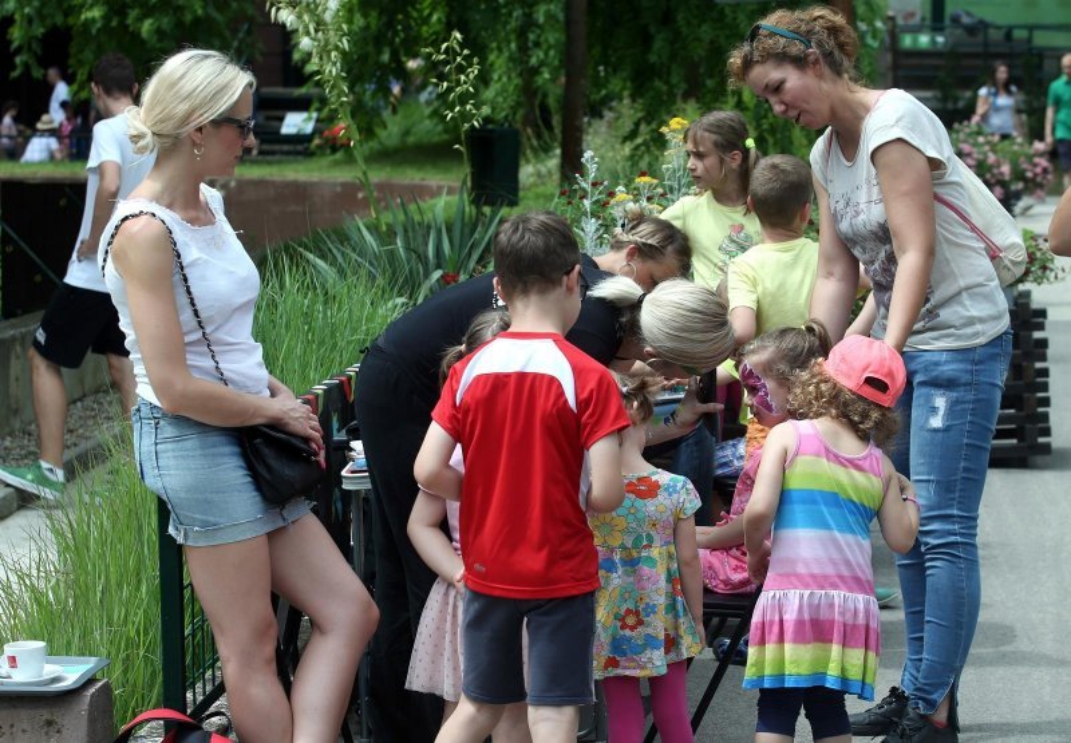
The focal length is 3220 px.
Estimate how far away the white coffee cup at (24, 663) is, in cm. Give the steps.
Endpoints: (2, 660), (46, 660)
Real span ~ 9.4 cm
Span in the image = 46 - 2 = 44 px
Depth = focal length * real span / span in the image = 3220 * 9.4 / 44 = 687.9 cm
